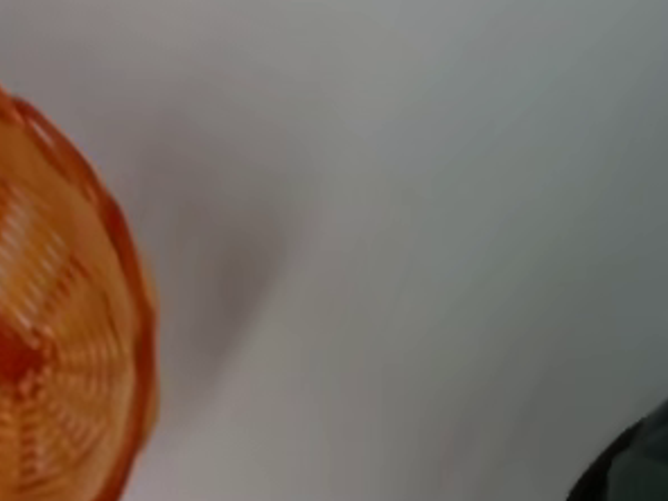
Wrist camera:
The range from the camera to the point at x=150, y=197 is 16 inches.
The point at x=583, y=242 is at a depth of 15 inches.
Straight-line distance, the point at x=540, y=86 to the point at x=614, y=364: 3 inches.
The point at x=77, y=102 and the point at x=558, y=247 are 6 inches apart.
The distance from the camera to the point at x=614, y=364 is 15 inches.
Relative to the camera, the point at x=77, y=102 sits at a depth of 17 inches.
